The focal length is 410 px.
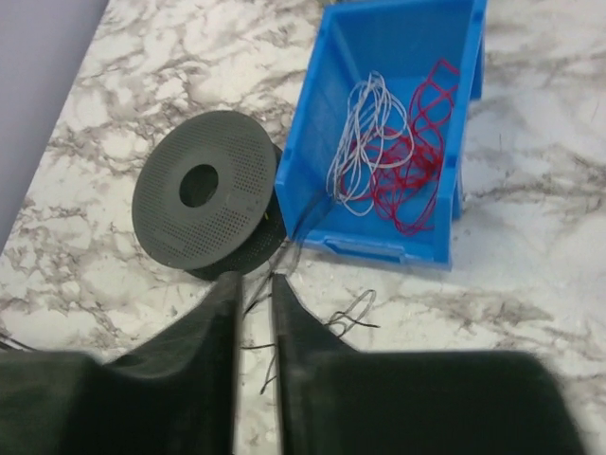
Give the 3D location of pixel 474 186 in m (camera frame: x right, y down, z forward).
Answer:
(0.171, -0.041, 0.424)

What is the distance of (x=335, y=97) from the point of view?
17.61 inches

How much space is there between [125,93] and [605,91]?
0.67 m

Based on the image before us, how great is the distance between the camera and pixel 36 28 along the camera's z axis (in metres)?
0.74

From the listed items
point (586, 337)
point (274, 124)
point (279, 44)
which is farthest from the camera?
point (279, 44)

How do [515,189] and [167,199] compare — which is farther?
[167,199]

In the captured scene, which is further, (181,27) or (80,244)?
(181,27)

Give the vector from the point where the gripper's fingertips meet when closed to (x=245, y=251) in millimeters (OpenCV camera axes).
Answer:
(-48, 7, 308)

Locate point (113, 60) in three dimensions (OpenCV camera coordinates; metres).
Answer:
(-0.354, -0.312, 0.739)

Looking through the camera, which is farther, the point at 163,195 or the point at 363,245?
the point at 163,195

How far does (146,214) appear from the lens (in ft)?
1.60

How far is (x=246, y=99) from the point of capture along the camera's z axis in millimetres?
578

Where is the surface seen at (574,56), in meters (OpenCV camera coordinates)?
(0.271, -0.171, 0.431)

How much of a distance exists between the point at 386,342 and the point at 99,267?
1.382 feet

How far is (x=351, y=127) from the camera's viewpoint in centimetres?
47.2

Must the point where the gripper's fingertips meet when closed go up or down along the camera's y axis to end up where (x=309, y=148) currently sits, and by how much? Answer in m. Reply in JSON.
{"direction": "up", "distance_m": 0.097}

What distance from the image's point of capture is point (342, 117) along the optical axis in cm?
46.6

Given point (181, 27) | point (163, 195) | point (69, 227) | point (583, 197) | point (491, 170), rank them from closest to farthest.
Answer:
point (583, 197)
point (491, 170)
point (163, 195)
point (69, 227)
point (181, 27)

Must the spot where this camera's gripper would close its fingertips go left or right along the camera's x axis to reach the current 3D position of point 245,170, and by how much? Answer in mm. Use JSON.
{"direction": "left", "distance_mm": 47}

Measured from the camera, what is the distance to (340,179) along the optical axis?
46.8 centimetres

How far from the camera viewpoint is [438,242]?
344mm

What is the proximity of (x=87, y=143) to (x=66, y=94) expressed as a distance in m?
0.20

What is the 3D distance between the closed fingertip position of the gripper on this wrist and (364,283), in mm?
298

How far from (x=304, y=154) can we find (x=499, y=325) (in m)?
0.23

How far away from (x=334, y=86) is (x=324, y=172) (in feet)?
0.30

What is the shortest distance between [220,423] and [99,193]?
63.3 centimetres

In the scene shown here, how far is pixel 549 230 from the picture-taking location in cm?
38.7
